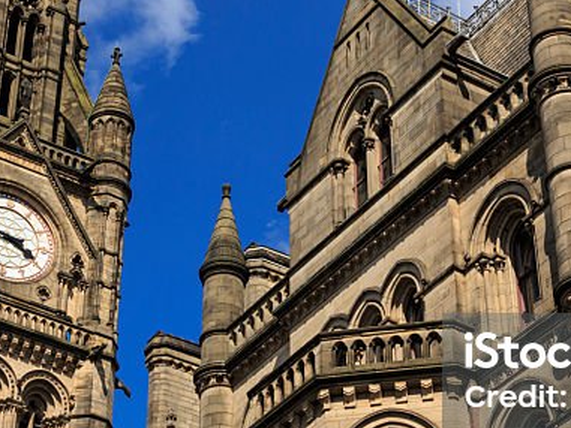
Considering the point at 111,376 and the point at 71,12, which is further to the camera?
the point at 71,12

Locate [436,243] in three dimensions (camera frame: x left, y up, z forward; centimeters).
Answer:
(-267, -52, 3045)

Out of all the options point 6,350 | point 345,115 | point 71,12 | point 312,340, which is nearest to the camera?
point 312,340

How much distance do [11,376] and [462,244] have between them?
3373cm

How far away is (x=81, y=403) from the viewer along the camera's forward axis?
61.6 meters

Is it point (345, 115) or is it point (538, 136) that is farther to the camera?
point (345, 115)

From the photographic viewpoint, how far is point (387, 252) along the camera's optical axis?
31890mm

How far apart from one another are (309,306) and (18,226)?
33.1 metres

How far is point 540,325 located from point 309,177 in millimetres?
9667

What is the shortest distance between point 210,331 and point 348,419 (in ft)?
26.4

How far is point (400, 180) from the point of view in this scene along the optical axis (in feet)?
105

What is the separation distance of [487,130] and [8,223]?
37.3m

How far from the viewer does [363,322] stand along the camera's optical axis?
3187 cm

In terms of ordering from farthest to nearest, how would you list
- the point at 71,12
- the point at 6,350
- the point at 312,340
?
1. the point at 71,12
2. the point at 6,350
3. the point at 312,340

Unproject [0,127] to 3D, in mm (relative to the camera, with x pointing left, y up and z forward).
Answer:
(11158, 3377, 67644)

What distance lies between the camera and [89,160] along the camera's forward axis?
69.2 meters

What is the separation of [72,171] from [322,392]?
137ft

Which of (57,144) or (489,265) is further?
(57,144)

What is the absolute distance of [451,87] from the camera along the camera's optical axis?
32126 mm

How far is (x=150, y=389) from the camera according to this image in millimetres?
49934

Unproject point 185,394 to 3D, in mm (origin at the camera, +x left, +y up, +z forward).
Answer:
(2922, -5255, 50276)

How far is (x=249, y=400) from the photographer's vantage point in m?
31.6

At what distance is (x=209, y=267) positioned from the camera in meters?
36.4
